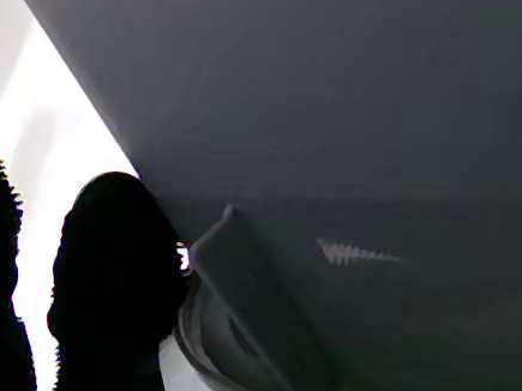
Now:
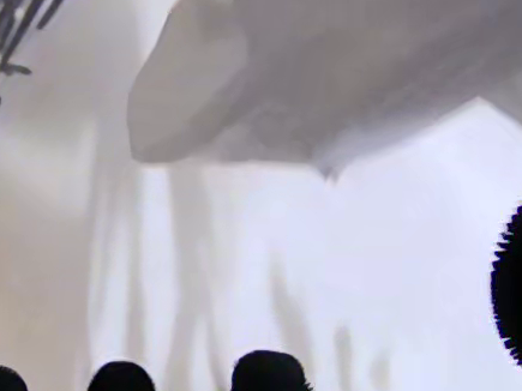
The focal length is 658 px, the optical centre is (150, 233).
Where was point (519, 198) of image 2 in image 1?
hidden
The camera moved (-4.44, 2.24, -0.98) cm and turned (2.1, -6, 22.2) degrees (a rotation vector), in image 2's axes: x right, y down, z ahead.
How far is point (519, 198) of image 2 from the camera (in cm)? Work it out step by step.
Match in image 1: hidden, so can't triangulate
Depth ~ 30.4 cm
